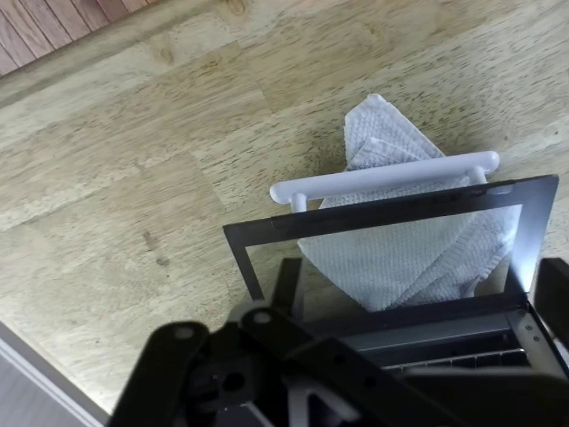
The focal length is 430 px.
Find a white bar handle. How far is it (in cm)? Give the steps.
Pixel: (384, 178)
Edges: (273, 199), (498, 163)
Size in the image = √((498 − 273)² + (199 − 163)²) = 228 px
Real size ≈ 19.7 cm
Distance from the camera = focal length × real size / size in the image = 430 × 19.7 / 228 = 37.2 cm
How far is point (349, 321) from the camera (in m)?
0.46
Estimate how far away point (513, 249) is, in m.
0.41
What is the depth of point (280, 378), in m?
0.10
